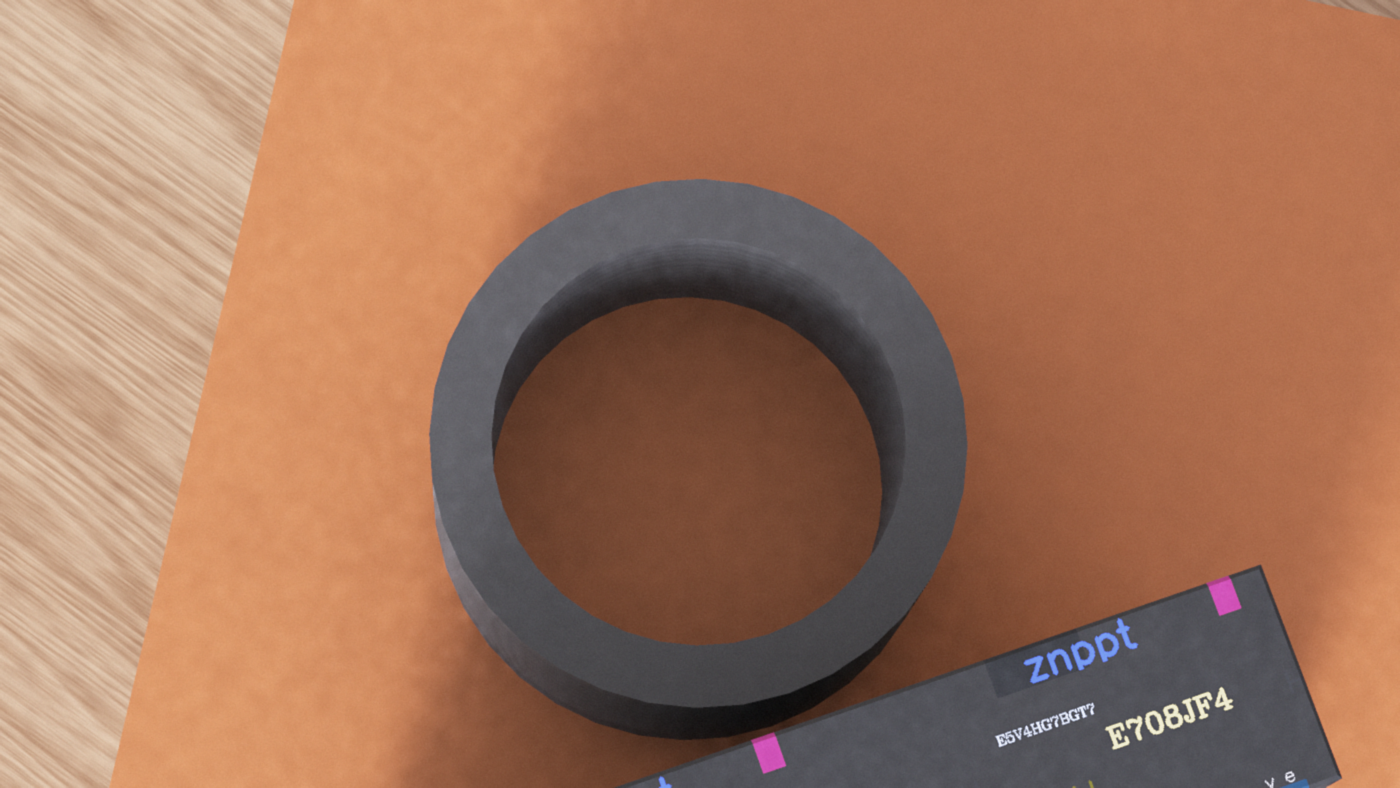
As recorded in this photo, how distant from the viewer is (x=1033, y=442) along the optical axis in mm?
806

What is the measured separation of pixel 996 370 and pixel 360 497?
0.127m

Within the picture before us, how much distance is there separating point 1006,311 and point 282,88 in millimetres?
149

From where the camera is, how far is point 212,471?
31.37 inches

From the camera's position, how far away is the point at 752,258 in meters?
0.770

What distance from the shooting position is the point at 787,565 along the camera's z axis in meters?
0.799

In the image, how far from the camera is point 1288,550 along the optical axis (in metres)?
0.804

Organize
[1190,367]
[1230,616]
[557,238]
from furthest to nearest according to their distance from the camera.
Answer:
[1190,367] > [557,238] > [1230,616]

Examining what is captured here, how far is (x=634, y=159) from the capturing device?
81.4 cm

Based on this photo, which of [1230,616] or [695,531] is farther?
[695,531]

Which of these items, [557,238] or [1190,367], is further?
[1190,367]

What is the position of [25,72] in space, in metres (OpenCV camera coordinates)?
(-0.210, -0.100, 1.280)

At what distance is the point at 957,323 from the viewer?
31.89 inches

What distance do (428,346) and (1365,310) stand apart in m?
0.185

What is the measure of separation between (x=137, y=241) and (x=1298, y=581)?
0.557 m

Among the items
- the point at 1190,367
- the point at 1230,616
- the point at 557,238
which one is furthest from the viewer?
the point at 1190,367

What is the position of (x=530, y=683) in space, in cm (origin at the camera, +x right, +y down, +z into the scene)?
(-3.2, 5.5, 78.9)

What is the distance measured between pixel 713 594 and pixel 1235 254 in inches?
4.90

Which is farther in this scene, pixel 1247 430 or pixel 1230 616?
pixel 1247 430

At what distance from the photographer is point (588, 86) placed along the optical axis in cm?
81.6

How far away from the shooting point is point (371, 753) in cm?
78.7

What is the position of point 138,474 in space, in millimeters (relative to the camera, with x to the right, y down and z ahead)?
(-171, 25, 1256)

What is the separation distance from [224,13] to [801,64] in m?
0.500
